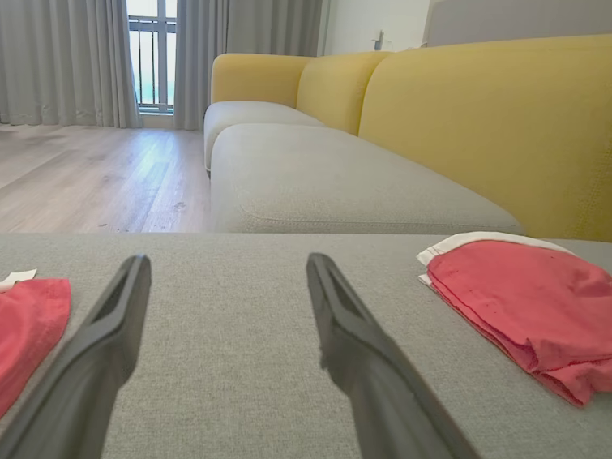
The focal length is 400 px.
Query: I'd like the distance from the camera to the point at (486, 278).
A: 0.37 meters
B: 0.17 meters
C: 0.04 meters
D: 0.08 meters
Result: A
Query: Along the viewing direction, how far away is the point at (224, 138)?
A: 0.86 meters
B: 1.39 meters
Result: B
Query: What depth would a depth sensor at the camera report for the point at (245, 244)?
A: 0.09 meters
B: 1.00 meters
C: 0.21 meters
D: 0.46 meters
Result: D
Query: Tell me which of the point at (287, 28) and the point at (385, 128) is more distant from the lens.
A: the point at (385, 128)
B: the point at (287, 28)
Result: B
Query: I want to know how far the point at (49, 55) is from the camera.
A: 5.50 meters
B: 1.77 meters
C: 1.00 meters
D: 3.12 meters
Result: D
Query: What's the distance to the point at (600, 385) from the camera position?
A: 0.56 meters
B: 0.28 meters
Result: B
